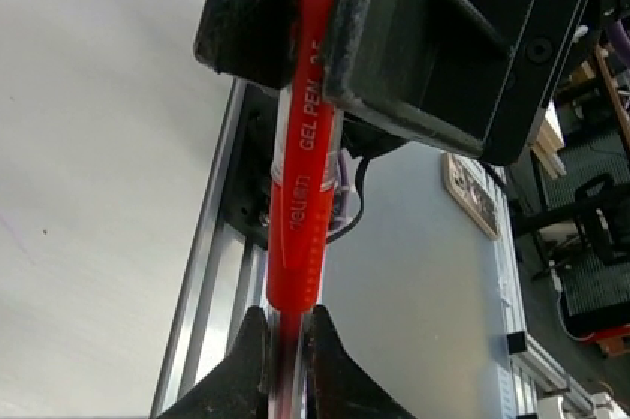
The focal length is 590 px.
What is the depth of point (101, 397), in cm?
30.4
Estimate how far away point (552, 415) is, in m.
0.781
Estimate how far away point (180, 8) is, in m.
0.473
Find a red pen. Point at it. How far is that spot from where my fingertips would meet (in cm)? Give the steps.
Where the fingertips would meet: at (287, 318), depth ≈ 14.9 cm
Red pen: at (310, 123), depth ≈ 9.4 cm
Ahead = object depth - fingertip depth = 9.4 - 14.9 = -5.5 cm
Right of the fingertips ≈ 0.4 cm
Down from the fingertips ≈ -3.8 cm
Straight-line distance = √(ahead² + right² + down²) = √((-5.5)² + 0.4² + (-3.8)²) = 6.7 cm
